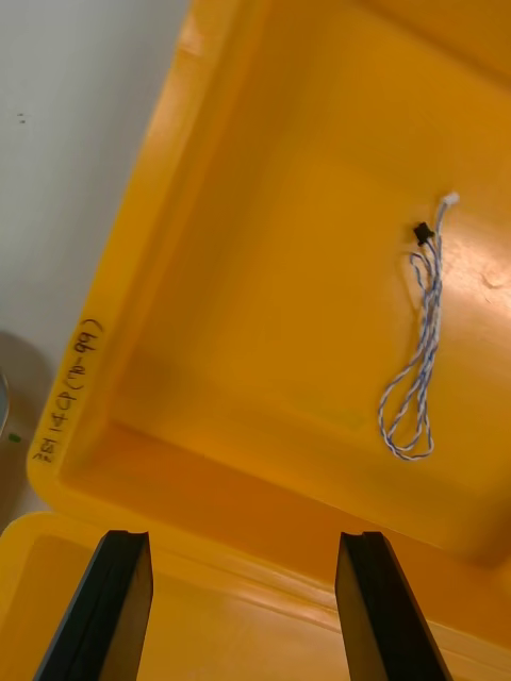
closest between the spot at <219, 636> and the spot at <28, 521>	the spot at <28, 521>
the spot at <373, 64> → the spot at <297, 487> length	10.1 inches
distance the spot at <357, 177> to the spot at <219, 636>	13.5 inches
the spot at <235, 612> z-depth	12.4 inches
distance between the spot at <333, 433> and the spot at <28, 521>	7.2 inches
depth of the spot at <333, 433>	10.8 inches
